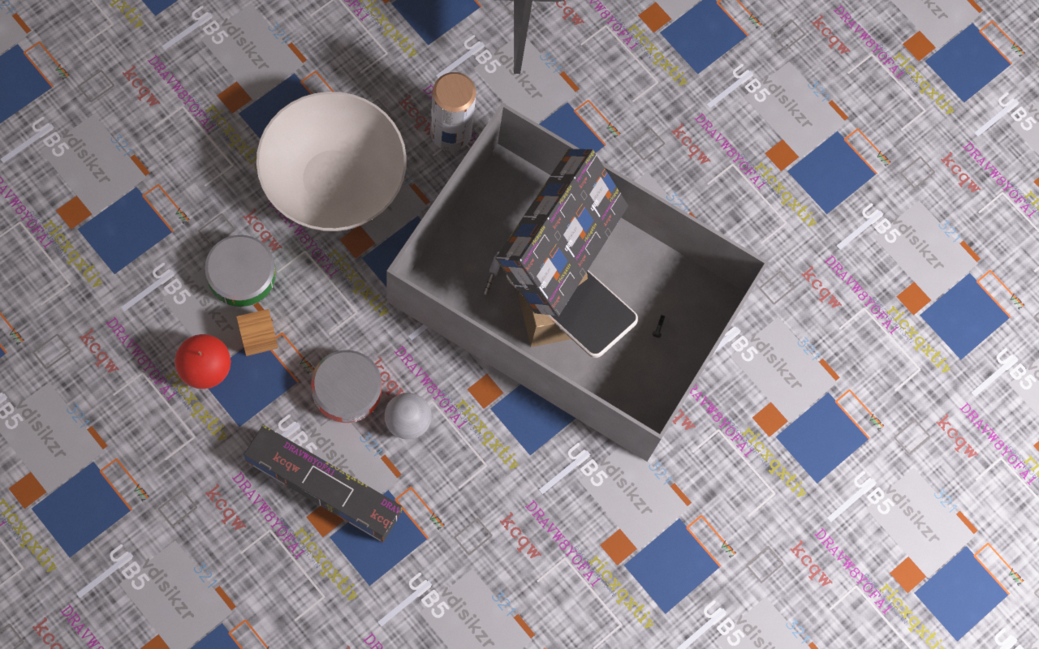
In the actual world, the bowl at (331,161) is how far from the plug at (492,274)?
0.8 ft
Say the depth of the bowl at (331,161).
7.7 ft
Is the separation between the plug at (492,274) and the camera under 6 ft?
No
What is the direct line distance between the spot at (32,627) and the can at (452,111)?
2.6 ft
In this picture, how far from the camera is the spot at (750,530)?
7.4 ft
